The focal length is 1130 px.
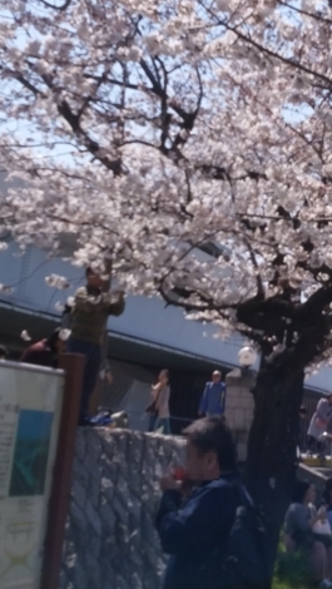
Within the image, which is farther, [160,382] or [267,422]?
[160,382]

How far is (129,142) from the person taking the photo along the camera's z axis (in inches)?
402

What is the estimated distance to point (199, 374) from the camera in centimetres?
3769

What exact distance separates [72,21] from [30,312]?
46.3 feet

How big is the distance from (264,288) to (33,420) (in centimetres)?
488

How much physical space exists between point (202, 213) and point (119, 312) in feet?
7.78

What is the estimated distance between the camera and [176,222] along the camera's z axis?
931 centimetres

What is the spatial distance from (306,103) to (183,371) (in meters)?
29.1

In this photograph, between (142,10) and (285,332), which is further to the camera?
(285,332)

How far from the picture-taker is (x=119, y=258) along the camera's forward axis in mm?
9960

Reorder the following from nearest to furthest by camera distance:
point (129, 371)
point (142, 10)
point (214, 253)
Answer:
point (142, 10), point (214, 253), point (129, 371)

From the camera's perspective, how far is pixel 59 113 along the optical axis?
1024cm

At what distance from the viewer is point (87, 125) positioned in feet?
35.0

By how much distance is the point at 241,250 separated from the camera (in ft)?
35.9

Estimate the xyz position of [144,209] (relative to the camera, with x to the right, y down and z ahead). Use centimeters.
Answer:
(-18, -70, 930)

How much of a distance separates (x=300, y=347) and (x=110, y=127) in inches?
107

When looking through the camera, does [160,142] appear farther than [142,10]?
Yes

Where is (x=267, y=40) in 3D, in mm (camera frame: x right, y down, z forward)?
(796, -1993, 8720)

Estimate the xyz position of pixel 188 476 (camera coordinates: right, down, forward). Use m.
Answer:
(0.11, 0.89, 5.67)

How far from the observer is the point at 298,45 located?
29.3ft

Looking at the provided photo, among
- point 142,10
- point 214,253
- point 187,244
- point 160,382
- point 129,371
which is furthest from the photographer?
point 129,371

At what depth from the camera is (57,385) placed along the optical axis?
21.2ft

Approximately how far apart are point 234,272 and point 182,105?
1.73 metres
